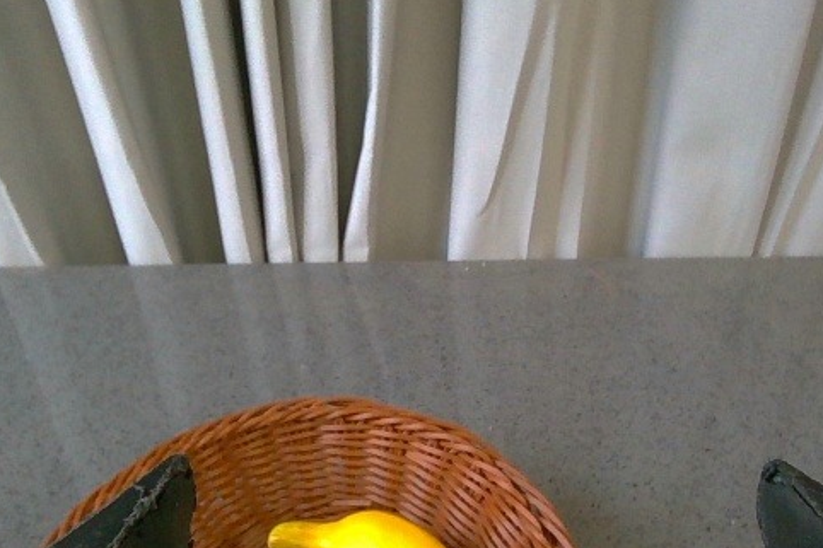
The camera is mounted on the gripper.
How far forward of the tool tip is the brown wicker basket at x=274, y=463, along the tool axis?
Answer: 20.6 cm
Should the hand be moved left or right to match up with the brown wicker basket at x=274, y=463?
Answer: left
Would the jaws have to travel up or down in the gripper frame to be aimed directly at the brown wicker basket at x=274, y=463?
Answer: down
